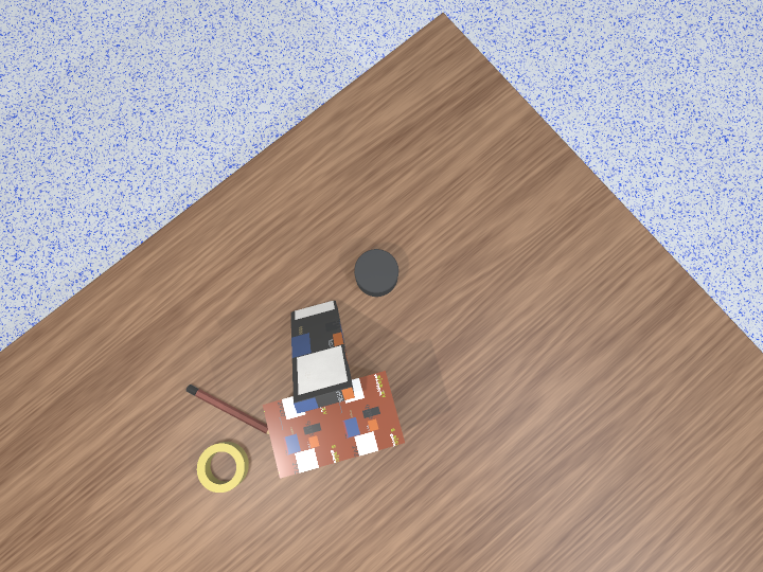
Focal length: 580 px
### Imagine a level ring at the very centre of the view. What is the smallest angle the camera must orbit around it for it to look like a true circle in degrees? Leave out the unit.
10

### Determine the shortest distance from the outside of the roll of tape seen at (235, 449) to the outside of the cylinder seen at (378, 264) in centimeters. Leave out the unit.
20.8

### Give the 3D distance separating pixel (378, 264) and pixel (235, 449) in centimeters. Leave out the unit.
23.9

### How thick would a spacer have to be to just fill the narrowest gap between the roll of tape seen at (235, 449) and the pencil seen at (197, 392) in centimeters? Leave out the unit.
2.3

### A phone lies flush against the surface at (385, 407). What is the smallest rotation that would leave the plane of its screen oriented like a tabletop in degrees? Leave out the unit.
0

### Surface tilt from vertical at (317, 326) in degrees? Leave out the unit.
36

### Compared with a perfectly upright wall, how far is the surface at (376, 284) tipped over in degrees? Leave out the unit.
90

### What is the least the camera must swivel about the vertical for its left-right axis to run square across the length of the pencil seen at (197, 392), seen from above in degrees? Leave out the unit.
62

